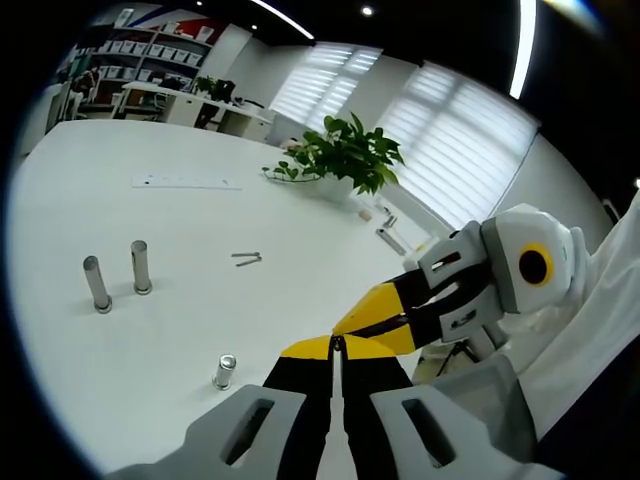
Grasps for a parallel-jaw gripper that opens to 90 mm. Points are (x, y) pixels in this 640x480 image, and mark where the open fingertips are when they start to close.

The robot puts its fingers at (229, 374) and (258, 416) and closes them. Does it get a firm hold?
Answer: No

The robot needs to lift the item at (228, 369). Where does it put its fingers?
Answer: [[206, 363], [242, 381]]

